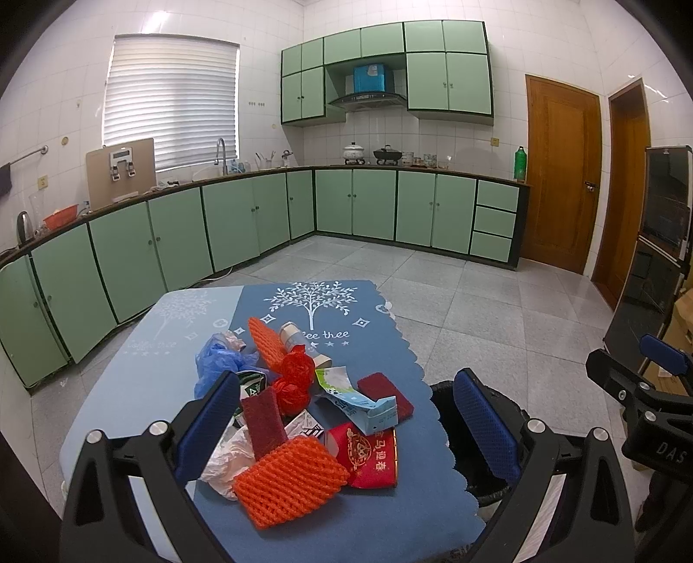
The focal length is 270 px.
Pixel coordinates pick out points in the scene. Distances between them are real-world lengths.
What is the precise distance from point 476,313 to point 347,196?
5.624 ft

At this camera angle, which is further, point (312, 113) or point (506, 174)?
point (312, 113)

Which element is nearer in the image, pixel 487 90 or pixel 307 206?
pixel 487 90

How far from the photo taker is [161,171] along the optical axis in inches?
64.53

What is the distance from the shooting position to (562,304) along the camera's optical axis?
1477 millimetres

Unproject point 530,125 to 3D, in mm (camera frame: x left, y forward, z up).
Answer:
(-1782, 1693, 1632)

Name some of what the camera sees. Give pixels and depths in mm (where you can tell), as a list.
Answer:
- black plastic bag (453, 427)
- crumpled blue plastic bag (217, 362): 296 mm
- white plastic bag (228, 459): 218 mm
- orange foam net sleeve (290, 479)

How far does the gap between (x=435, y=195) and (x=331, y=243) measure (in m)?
1.103

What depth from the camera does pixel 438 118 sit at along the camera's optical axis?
6.846ft

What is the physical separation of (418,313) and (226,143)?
2.327 meters

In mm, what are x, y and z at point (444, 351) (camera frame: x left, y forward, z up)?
(-461, 1163, -268)

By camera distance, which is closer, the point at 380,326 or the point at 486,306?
the point at 380,326

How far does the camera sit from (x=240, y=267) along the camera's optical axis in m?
2.114

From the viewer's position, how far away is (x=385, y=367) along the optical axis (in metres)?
0.403

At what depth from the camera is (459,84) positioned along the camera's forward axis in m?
1.577

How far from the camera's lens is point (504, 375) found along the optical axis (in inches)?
38.78

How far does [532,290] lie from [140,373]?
2233mm

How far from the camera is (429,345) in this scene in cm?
121.2
